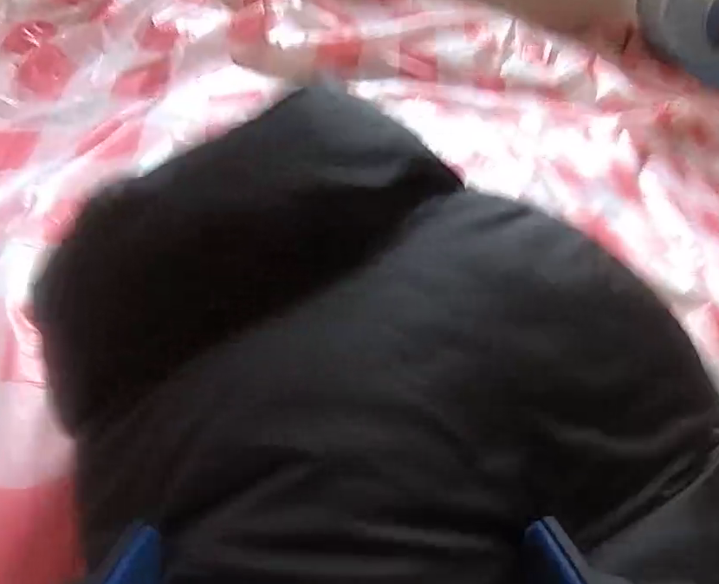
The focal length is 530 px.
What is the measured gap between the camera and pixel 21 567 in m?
0.164

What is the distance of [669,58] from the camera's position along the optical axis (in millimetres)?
1009

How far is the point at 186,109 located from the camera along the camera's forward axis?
0.485m

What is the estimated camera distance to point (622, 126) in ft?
2.333

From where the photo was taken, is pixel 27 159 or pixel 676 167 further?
pixel 676 167

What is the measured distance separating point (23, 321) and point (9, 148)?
21.8 cm

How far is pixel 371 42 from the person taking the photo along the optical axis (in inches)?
25.38

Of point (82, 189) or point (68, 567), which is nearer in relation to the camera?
point (68, 567)

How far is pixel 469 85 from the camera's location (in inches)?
27.21

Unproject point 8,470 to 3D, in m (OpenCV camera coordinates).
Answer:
(-0.161, 0.074, 0.196)

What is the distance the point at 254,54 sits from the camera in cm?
57.5

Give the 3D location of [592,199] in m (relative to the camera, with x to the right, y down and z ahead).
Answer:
(0.247, -0.106, 0.531)

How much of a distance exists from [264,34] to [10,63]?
0.293m

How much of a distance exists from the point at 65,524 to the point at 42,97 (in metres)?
0.429

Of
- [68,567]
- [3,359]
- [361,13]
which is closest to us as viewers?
[68,567]

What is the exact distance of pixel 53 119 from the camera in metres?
0.424

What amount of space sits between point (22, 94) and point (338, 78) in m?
0.353
